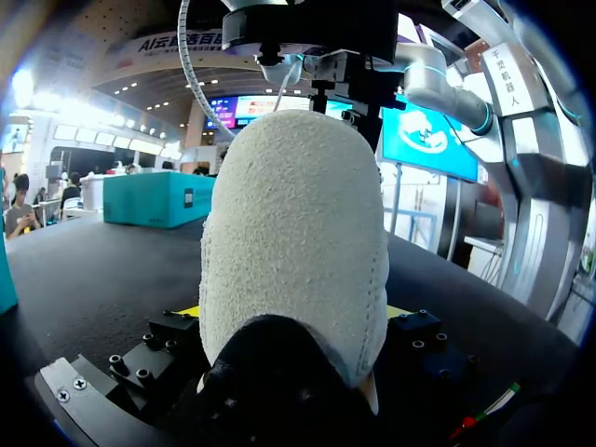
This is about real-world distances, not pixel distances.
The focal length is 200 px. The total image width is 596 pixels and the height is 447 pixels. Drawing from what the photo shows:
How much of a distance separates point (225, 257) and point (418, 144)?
1.767 m

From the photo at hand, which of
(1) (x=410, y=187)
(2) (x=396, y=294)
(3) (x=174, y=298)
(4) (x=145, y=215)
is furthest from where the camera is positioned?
(1) (x=410, y=187)

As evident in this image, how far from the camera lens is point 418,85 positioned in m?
0.309

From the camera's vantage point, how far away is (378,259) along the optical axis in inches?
2.28

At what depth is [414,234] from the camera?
2.839 meters

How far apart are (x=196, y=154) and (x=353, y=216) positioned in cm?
694.6

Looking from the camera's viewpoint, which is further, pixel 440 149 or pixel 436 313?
pixel 440 149

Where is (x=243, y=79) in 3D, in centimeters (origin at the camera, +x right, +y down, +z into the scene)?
(-193.8, -541.3, 550.9)

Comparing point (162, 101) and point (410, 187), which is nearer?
point (410, 187)

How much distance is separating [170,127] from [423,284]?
26.437ft

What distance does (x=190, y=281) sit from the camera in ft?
0.644

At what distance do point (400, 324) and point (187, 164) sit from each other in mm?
6988

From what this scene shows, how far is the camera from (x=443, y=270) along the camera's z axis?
28.3cm

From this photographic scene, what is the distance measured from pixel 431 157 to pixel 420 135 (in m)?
0.212

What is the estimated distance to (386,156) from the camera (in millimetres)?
1367

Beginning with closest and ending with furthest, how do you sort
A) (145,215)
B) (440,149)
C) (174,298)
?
(174,298), (145,215), (440,149)

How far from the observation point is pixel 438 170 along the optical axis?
4.317 ft

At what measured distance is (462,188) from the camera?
1413mm

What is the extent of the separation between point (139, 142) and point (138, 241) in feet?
22.999

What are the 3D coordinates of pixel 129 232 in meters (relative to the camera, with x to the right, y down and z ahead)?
(-0.388, 0.010, 0.338)

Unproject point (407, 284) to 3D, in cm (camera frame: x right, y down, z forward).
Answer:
(15.3, 7.8, 23.3)

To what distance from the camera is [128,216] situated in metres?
0.397

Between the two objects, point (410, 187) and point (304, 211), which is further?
point (410, 187)
